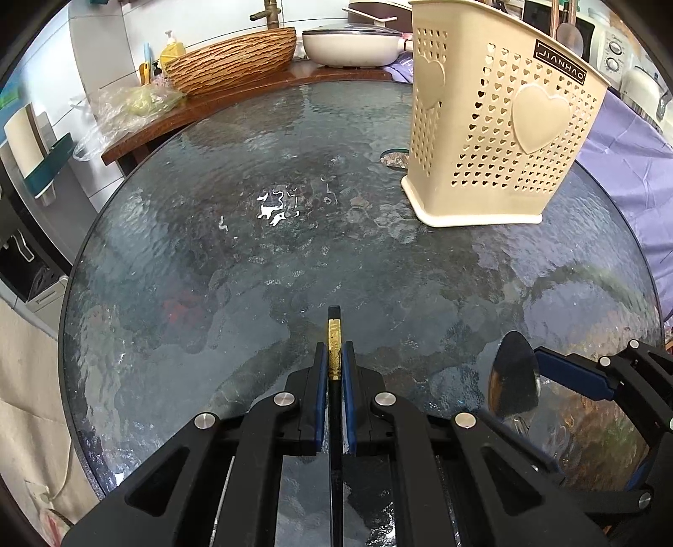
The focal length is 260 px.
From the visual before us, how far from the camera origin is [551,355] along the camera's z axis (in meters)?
0.098

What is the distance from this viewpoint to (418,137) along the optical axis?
156mm

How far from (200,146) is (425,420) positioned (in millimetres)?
387

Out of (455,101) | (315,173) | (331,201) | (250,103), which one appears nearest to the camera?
(455,101)

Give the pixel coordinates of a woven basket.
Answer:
(231, 63)

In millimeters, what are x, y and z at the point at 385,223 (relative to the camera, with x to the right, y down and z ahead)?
(36, -43, 184)

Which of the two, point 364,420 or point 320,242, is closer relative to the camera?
point 364,420

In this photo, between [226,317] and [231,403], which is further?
[226,317]

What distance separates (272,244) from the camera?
0.582 ft

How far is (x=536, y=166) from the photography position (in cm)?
12.9

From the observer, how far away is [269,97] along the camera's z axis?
39.0cm

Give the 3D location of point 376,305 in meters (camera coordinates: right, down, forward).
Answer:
(0.024, 0.013, 0.149)

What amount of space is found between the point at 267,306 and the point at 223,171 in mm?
177

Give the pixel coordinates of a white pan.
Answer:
(348, 46)

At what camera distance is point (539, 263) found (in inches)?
6.30

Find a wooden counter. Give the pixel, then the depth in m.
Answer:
(235,96), 0.452 m

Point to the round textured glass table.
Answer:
(253, 253)

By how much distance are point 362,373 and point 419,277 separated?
0.084m

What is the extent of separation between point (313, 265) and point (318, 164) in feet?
0.405

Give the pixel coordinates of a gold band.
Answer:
[334,349]

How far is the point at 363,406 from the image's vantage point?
3.03 inches

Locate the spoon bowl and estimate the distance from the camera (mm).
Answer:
(515, 375), 105 mm

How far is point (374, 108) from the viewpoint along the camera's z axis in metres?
0.324
